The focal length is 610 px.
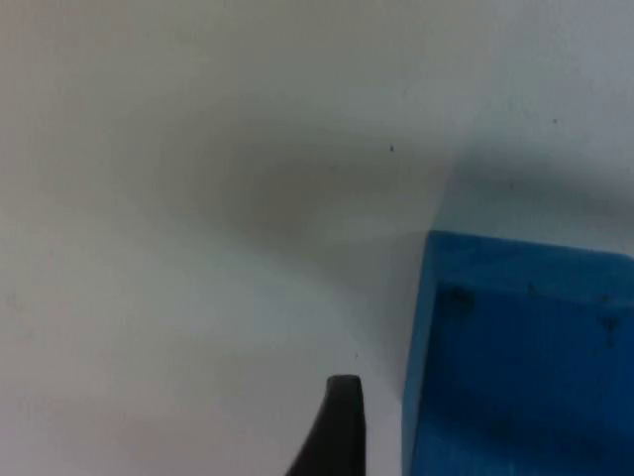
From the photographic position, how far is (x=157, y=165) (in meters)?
0.16

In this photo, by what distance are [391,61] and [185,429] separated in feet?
0.38

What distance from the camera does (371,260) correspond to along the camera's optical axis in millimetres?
159

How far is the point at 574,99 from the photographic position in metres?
0.14

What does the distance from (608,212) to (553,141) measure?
22 mm

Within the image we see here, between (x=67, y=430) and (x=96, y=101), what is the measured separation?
0.10 meters

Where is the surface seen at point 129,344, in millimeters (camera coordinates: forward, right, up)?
(175, -55, -27)

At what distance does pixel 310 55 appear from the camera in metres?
0.15

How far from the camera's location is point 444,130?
0.15 m

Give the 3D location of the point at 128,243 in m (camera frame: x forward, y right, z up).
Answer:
(0.169, -0.054, 0.002)

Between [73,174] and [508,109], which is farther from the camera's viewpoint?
[73,174]

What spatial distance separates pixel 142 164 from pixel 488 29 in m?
0.10

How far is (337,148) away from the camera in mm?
156

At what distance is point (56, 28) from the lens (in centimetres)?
16.2

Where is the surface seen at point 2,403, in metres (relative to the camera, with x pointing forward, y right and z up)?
(0.185, -0.096, -0.046)

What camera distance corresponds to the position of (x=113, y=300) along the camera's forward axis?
17.3cm

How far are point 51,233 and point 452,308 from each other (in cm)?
11.9

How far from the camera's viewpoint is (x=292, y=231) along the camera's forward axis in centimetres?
16.1

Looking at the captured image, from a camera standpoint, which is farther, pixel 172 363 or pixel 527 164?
pixel 172 363

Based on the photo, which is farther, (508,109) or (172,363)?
(172,363)

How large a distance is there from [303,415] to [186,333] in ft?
0.26
